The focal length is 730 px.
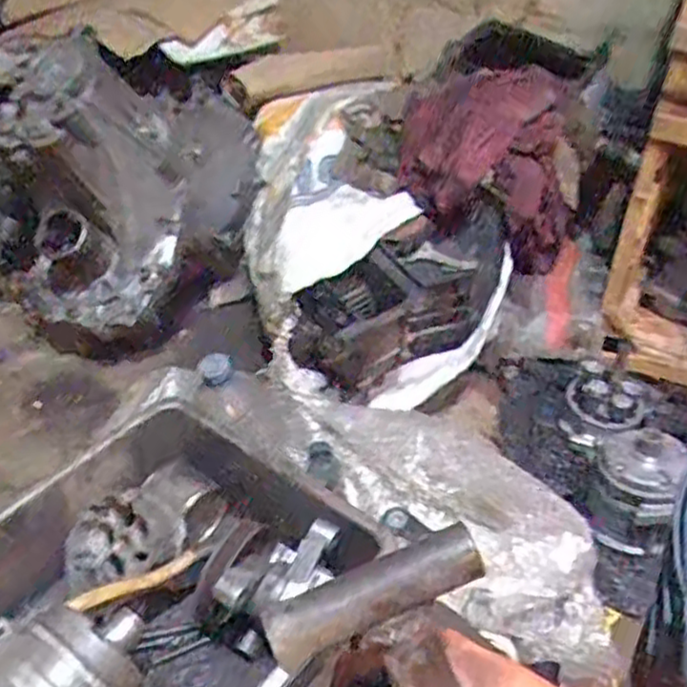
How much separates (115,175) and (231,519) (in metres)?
0.55

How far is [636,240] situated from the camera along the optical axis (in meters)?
1.07

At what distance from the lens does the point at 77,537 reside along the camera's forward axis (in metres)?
0.71

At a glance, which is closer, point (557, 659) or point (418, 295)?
point (557, 659)

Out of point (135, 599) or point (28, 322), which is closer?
point (135, 599)

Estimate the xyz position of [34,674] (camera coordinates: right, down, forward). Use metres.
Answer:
(-0.222, 0.238, 0.527)

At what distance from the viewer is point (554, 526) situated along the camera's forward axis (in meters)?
0.83

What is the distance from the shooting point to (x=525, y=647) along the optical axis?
0.78 m

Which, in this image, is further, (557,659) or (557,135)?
(557,135)

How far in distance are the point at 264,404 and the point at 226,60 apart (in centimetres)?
63.7

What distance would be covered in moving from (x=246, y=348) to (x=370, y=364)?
0.28 m

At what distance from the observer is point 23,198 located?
3.450 feet

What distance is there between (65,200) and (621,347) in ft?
2.83

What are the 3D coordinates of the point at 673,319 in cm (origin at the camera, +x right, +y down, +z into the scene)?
(49.8, -3.7, 110.6)

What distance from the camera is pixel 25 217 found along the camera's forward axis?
1066mm

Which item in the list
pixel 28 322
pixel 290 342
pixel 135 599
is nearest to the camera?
pixel 135 599

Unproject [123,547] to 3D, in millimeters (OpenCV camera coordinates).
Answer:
(-209, 193, 694)

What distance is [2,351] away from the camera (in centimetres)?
121.8

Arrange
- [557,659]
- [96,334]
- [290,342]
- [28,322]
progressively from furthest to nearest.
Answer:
[28,322] > [96,334] > [290,342] > [557,659]

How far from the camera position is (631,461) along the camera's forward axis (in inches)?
35.05

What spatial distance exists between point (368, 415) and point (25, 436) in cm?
53.5

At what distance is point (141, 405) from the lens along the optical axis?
1096mm

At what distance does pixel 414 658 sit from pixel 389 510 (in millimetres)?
667
